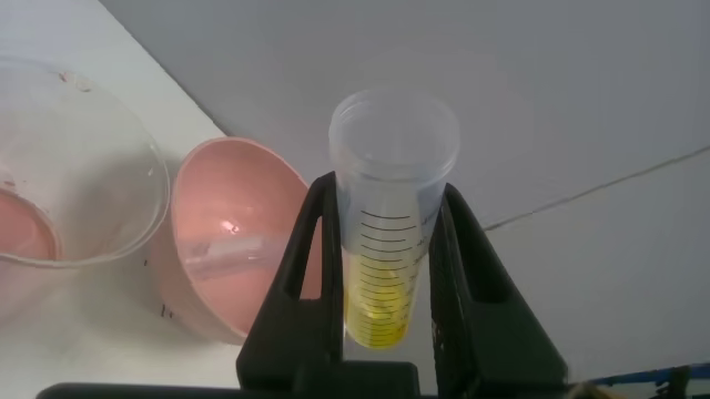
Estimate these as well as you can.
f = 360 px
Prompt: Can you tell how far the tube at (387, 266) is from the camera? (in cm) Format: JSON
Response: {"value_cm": 11.8}

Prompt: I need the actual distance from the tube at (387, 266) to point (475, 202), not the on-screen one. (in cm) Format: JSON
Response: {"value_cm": 29.0}

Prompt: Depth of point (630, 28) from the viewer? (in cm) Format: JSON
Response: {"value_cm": 26.9}

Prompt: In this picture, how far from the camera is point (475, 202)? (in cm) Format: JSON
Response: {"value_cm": 38.2}

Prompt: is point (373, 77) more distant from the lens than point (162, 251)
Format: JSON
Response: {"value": true}

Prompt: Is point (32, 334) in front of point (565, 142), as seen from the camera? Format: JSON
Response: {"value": true}

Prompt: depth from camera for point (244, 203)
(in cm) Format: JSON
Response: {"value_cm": 29.2}

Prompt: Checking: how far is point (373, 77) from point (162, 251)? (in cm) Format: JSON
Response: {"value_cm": 21.6}

